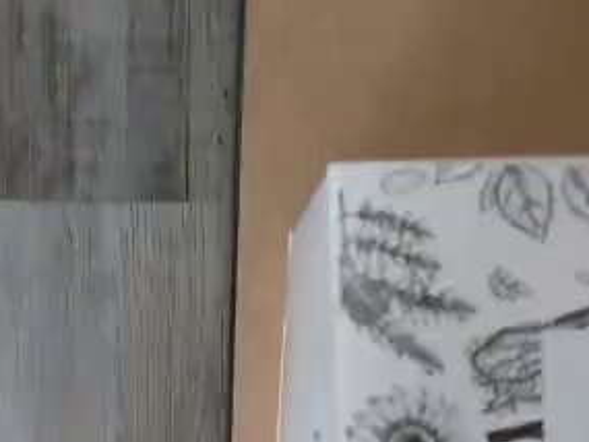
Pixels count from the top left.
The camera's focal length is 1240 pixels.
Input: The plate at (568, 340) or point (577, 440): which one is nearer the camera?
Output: Not in the image.
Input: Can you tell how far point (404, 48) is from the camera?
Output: 34.1 cm.
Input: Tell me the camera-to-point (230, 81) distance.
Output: 41.4 cm.
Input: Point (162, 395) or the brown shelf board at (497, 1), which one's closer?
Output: The brown shelf board at (497, 1).
